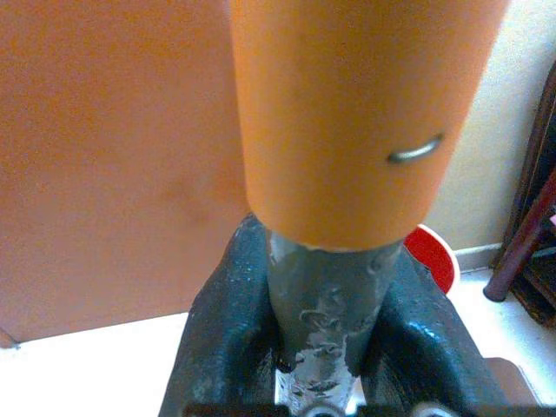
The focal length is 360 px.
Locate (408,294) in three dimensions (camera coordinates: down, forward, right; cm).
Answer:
(1.5, 6.2, 2.2)

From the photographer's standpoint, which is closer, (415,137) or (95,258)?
(415,137)

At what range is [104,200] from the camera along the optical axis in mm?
663

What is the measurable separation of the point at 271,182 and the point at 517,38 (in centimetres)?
76.7

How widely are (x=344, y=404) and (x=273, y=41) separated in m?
0.078

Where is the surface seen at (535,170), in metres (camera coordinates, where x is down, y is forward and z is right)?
(-0.077, 0.735, 0.532)

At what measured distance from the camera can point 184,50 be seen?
0.515 m

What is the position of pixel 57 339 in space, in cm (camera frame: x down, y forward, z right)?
(32.4, 86.5, -54.9)

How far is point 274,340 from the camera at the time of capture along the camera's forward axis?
66mm

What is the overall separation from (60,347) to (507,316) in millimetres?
1082

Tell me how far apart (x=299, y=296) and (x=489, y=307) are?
98.7cm

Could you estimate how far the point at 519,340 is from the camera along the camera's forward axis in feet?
2.662

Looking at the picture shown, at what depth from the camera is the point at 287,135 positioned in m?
0.048

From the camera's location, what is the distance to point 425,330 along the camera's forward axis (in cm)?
5.7

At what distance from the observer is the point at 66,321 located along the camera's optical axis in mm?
885

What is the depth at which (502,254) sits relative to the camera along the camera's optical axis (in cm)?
86.8

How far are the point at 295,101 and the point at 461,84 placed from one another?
0.068ft

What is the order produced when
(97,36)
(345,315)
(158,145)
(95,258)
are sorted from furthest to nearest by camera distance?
(95,258)
(158,145)
(97,36)
(345,315)

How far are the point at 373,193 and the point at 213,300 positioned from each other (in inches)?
1.30

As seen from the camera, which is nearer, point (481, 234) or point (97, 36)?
point (97, 36)

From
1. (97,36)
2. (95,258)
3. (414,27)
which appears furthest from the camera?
(95,258)

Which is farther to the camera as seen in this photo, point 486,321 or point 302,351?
point 486,321

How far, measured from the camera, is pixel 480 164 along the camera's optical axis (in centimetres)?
78.5
